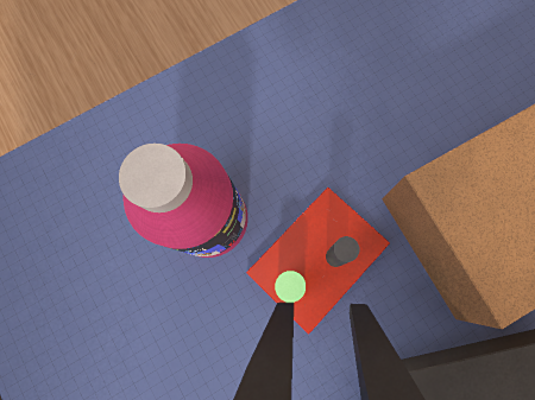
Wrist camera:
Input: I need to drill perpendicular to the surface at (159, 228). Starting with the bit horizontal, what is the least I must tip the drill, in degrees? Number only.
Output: 32
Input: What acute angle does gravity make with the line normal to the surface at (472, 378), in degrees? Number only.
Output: 0
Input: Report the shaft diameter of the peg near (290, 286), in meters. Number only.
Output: 0.019
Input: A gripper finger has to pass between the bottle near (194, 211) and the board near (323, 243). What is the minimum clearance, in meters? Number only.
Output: 0.020
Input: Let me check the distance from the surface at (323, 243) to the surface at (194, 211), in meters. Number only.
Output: 0.119
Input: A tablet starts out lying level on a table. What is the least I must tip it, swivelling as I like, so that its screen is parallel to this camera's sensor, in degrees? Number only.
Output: 12
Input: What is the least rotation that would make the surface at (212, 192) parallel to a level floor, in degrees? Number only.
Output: 58
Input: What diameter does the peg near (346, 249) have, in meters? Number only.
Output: 0.015
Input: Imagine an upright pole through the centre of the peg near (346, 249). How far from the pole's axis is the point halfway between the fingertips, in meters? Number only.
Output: 0.034
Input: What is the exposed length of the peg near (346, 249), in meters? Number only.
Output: 0.064
